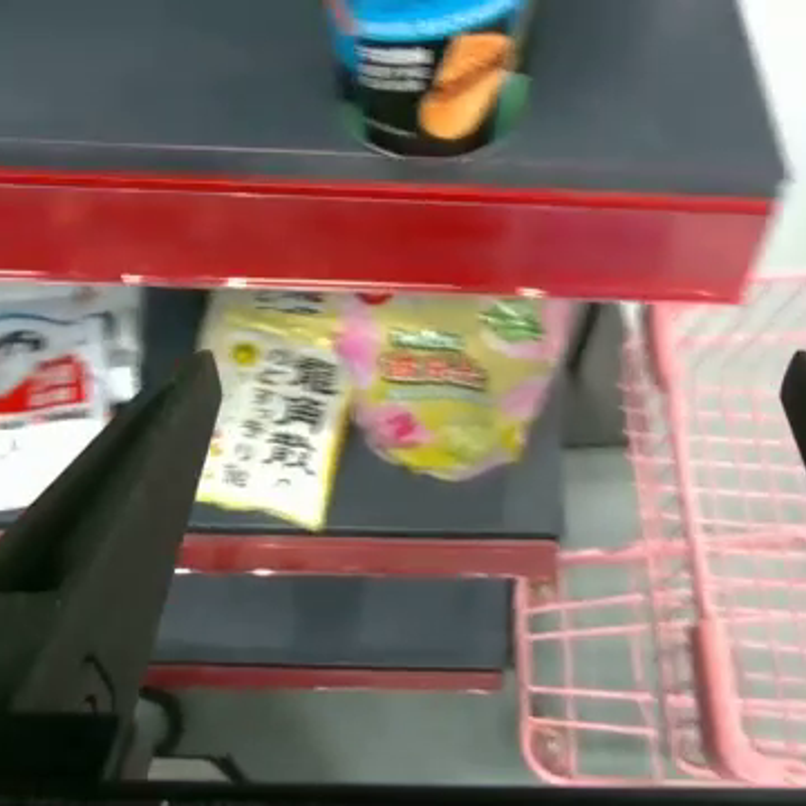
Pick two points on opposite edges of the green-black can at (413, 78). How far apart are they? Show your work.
Physical span: about 5.6 cm
Edges: (339, 78), (525, 78)
Apparent span = 525 - 339 = 186 px
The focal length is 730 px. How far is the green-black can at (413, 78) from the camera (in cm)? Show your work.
Distance from the camera = focal length * physical span / apparent span = 730 * 5.6 / 186 = 22.0 cm
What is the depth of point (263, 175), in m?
0.233
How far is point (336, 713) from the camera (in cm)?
104.4
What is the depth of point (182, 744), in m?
1.020
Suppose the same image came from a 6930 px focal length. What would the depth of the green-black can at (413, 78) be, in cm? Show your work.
Distance from the camera = focal length * physical span / apparent span = 6930 * 5.6 / 186 = 208.6 cm
